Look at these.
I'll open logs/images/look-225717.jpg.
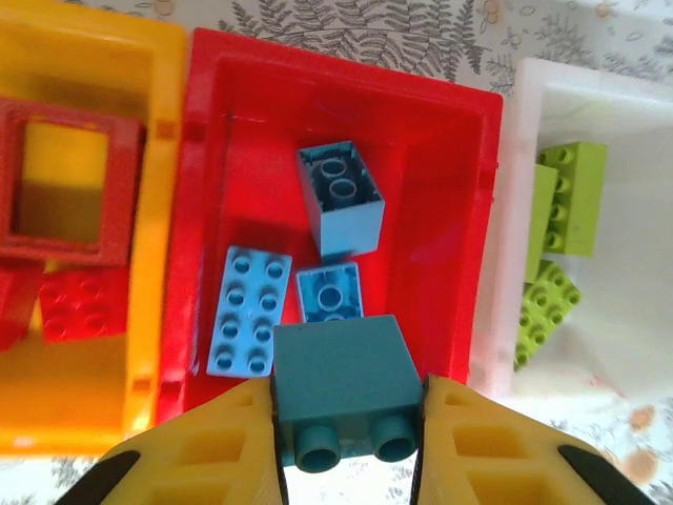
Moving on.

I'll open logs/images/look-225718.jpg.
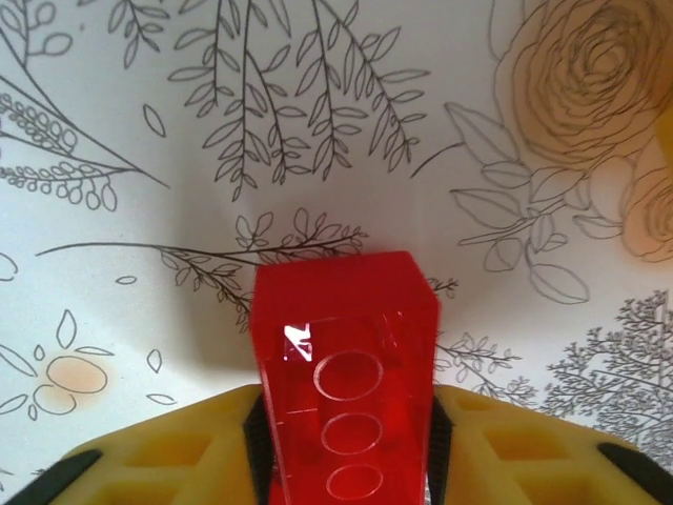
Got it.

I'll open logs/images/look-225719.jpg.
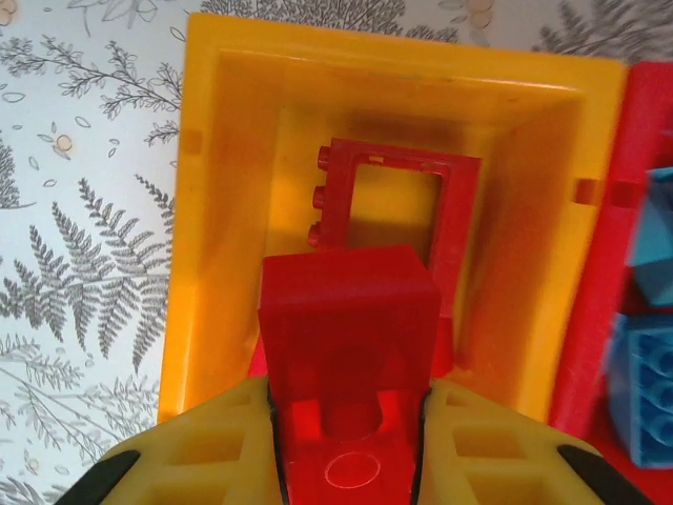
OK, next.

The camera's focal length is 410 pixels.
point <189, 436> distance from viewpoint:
6.8 centimetres.
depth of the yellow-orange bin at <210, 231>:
12.6 centimetres.
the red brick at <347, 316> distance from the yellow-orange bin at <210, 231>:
7.3 centimetres.
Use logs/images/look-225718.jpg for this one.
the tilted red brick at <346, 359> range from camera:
7.2 centimetres.
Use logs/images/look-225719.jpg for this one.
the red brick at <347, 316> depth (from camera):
6.9 centimetres.
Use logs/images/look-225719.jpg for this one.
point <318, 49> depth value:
11.0 centimetres.
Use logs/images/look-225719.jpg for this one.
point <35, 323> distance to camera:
21.5 centimetres.
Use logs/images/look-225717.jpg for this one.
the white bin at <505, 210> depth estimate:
16.8 centimetres.
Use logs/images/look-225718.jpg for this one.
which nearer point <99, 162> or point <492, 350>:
Point <99, 162>.
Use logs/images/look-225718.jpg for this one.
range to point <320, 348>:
7.0 centimetres.
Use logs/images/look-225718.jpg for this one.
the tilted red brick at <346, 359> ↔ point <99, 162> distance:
5.7 centimetres.
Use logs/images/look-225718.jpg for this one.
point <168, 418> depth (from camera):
7.3 centimetres.
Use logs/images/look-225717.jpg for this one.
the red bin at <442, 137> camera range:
18.9 centimetres.
